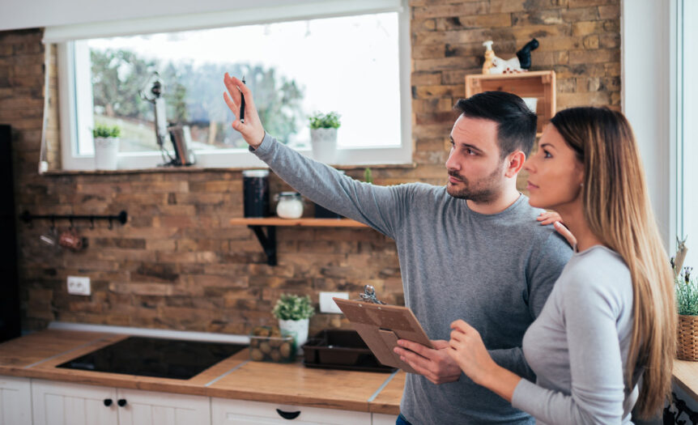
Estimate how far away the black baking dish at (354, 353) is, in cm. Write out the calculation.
Edge pixels: (303, 363), (395, 369)
Real size ≈ 37.3 cm
Size in pixels = √((395 − 303)² + (369 − 363)²) = 92 px
Focal length ≈ 610 px
Depth = focal length × real size / size in pixels = 610 × 37.3 / 92 = 247.3 cm
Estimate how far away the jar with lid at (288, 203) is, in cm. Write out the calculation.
Edge pixels: (276, 205), (303, 205)
Real size ≈ 11.7 cm
Size in pixels = 303 − 276 = 27 px
Depth = focal length × real size / size in pixels = 610 × 11.7 / 27 = 264.3 cm
